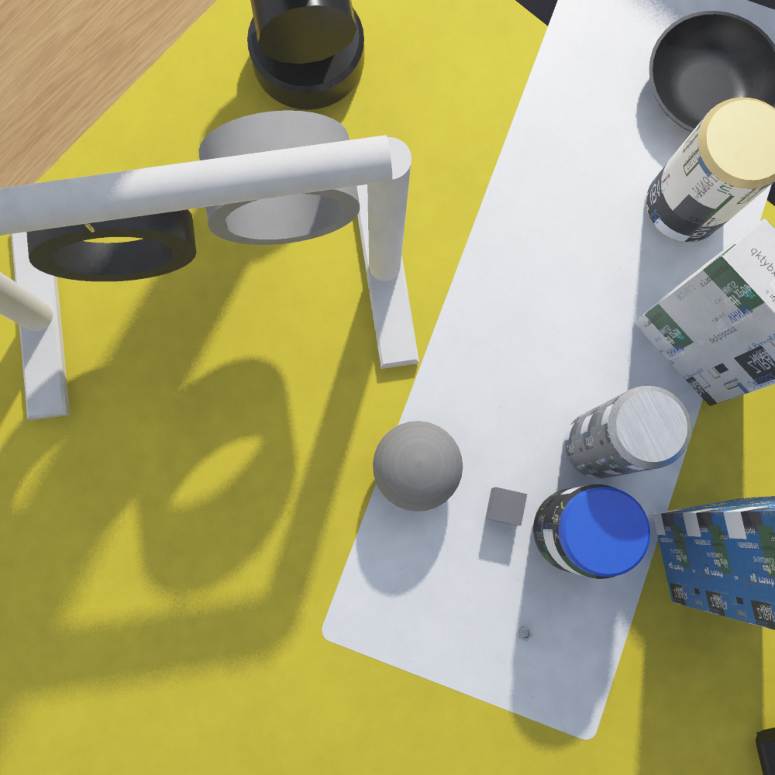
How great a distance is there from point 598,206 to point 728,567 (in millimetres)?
312

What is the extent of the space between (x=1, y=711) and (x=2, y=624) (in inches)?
2.46

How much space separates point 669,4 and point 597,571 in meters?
0.491

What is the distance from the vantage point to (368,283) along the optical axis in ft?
2.208

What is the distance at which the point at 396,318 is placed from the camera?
667 mm

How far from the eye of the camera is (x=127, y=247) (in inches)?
23.71

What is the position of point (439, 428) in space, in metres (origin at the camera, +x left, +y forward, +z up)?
(-0.038, 0.619, -0.030)

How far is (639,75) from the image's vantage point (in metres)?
0.715

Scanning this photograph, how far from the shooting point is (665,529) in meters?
0.635

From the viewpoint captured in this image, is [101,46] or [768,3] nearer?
[768,3]

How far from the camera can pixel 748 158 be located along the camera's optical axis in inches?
22.64

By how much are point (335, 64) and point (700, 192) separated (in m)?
0.298

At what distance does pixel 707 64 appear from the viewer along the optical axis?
71.3 cm

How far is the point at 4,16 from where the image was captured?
140.1 cm

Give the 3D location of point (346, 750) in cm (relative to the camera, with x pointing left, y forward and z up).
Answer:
(3.0, 62.8, -26.9)

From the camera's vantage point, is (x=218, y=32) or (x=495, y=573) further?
(x=218, y=32)
